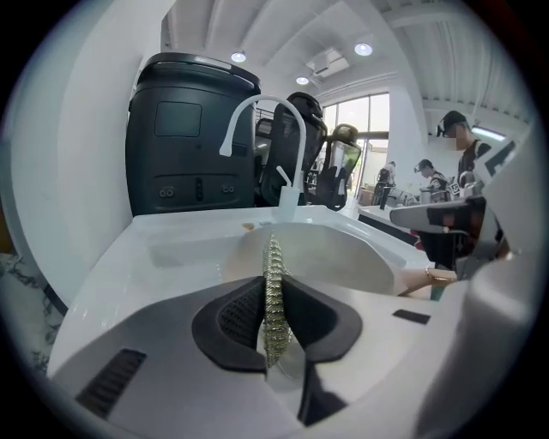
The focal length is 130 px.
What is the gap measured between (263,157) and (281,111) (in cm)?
74.8

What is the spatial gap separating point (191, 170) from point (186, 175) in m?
0.025

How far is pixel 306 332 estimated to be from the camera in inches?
2.64

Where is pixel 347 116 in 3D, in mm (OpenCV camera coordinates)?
(3009, -4049, 4026)

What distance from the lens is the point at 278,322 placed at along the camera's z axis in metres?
0.084

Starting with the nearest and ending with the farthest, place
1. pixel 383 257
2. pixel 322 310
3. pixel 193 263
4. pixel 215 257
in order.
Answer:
1. pixel 322 310
2. pixel 193 263
3. pixel 215 257
4. pixel 383 257

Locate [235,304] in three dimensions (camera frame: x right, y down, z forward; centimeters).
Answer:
(-2.2, 5.2, 6.5)

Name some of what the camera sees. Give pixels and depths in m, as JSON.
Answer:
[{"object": "scrubber", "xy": [273, 291], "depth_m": 0.094}, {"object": "pan", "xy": [343, 253], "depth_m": 0.293}]

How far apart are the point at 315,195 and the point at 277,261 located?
1176mm

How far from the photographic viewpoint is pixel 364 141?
377.6cm

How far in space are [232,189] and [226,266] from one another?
0.384 m

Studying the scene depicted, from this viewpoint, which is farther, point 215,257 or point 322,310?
point 215,257

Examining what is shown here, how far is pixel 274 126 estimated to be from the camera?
1.999 feet

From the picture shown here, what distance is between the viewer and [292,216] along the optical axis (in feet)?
1.280

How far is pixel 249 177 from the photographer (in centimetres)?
55.7

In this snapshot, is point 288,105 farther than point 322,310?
Yes

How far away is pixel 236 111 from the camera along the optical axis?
0.248 metres

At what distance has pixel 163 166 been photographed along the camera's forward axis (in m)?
0.328
